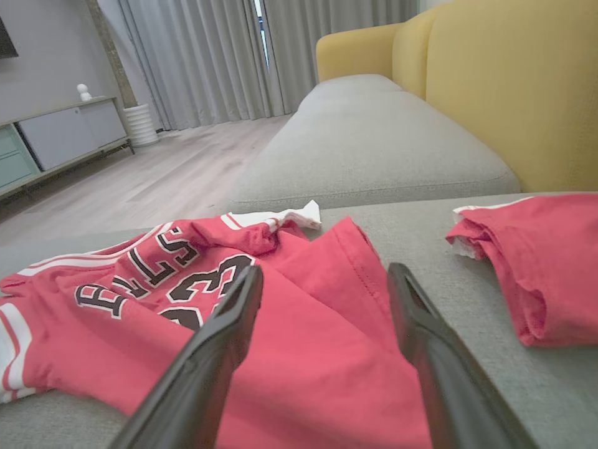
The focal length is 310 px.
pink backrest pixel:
pink backrest not found
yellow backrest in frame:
yes
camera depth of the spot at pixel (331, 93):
163.3 cm
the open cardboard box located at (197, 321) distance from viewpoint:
not found
